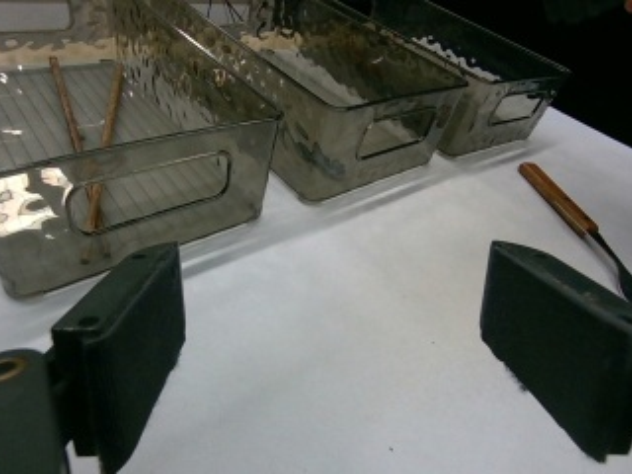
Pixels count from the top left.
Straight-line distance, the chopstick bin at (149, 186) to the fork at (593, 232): 33.8 cm.
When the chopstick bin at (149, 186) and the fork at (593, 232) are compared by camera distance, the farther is the fork.
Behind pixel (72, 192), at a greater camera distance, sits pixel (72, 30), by 18.6 cm.
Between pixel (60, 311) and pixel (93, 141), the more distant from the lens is pixel (93, 141).
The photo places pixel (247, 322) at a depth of 22.4 cm.
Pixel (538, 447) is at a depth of 20.8 cm.
